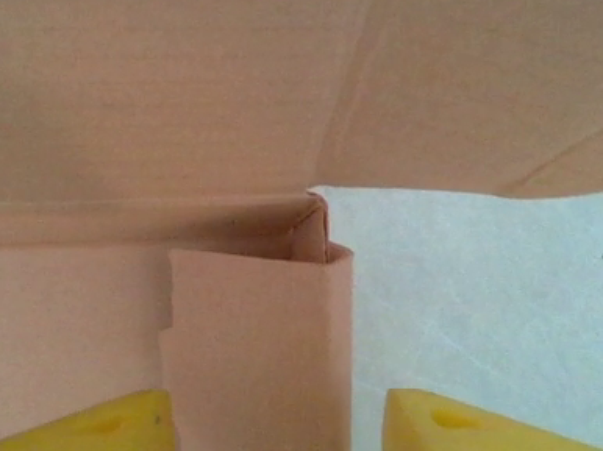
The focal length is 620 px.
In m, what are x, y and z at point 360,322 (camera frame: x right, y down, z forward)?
(0.013, 0.022, 0.141)

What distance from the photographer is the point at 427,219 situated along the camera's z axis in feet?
0.466

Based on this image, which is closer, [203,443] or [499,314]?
[203,443]

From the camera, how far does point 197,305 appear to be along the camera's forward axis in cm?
12.3

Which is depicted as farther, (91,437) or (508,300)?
(508,300)

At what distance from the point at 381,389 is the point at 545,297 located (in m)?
0.045

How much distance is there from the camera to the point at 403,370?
144 millimetres

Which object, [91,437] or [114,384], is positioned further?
[114,384]

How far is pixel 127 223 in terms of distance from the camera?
0.394 feet

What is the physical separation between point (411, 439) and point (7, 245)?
89 millimetres

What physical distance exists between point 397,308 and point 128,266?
0.199 ft

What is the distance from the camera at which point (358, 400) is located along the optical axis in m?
0.142

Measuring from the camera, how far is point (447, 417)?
0.083 m

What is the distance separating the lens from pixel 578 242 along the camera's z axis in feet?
0.494

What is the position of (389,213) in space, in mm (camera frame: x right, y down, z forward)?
(20, -3, 140)

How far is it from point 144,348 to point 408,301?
0.196 feet

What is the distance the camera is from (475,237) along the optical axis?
0.145m
